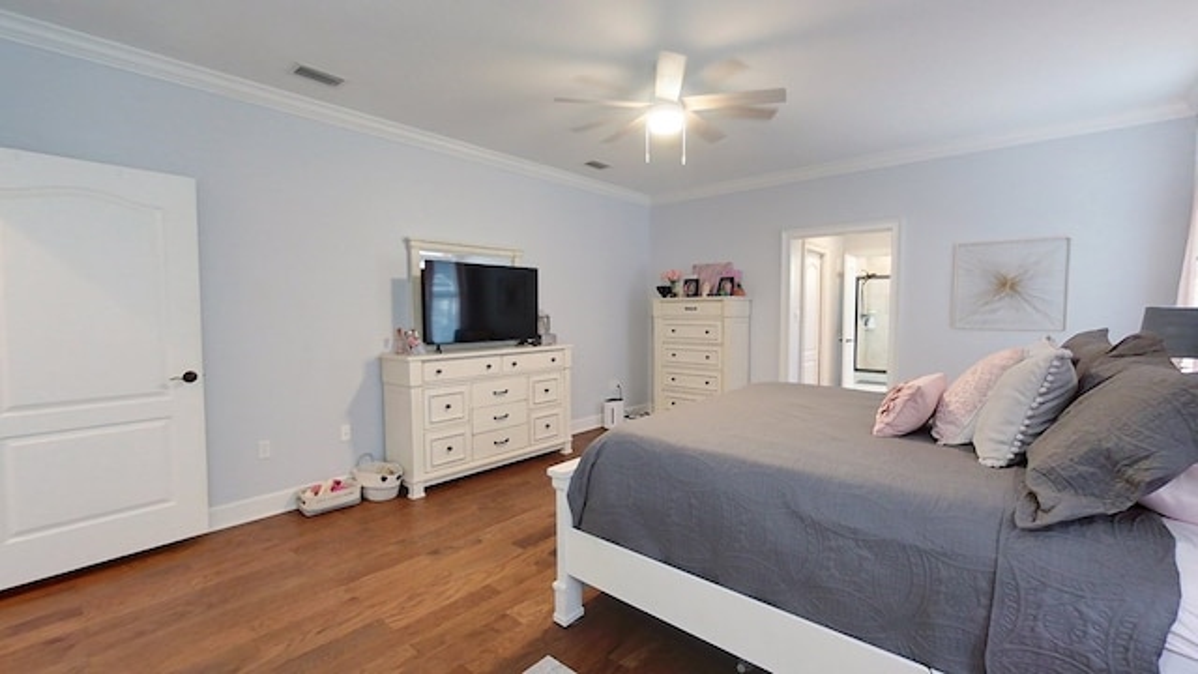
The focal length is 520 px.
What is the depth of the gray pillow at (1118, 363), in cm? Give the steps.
Edges: (1078, 372), (1164, 348)
Physical span ≈ 28.4 cm
Span in pixels = √((1164 − 1078)² + (372 − 348)²) = 89 px
Depth = focal length × physical span / span in pixels = 520 × 28.4 / 89 = 165.9 cm
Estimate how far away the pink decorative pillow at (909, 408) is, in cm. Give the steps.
Edges: (872, 433), (944, 375)
Physical span ≈ 35.0 cm
Span in pixels = √((944 − 872)² + (433 − 375)²) = 92 px
Depth = focal length × physical span / span in pixels = 520 × 35.0 / 92 = 197.8 cm
